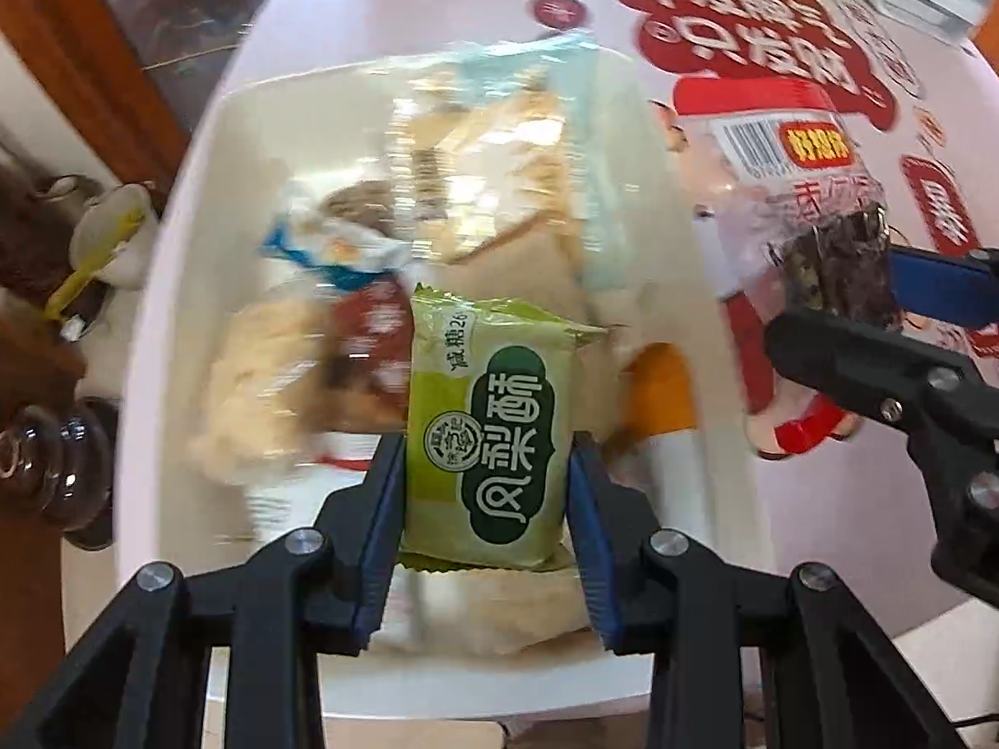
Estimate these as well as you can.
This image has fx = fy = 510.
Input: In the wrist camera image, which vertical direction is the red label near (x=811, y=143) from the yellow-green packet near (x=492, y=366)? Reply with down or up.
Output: Up.
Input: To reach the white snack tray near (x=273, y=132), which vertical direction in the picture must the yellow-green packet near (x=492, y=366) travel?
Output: Up.
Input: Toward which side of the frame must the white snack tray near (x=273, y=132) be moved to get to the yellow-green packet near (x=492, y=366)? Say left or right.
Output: Right.
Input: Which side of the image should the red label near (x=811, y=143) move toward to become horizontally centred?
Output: Left.
